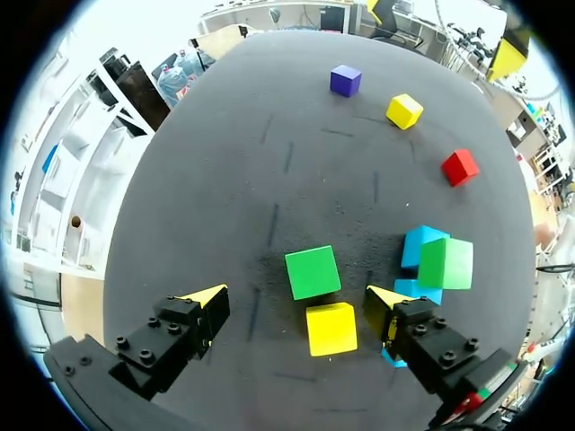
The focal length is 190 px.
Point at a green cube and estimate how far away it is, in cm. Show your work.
Position in the image: (312, 271)
Edges: (288, 278), (337, 267)
Span in pixels = √((337 - 288)² + (278 - 267)²) = 50 px
Physical span ≈ 3.1 cm
Depth = focal length · physical span / span in pixels = 190 · 3.1 / 50 = 11.8 cm
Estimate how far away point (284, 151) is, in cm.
17.6
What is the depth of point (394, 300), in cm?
7.5
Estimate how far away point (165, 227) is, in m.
0.16
